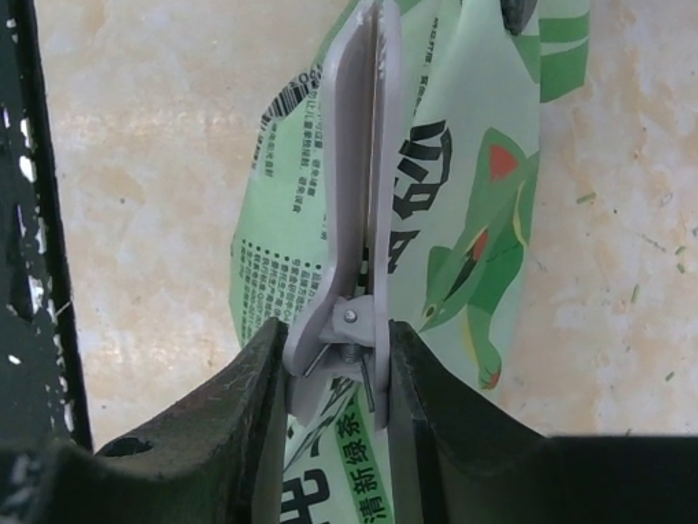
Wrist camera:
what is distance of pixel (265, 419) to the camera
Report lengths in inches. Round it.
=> Looks like 4 inches.
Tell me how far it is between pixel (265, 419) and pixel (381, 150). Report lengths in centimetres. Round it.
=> They're about 6 centimetres apart.
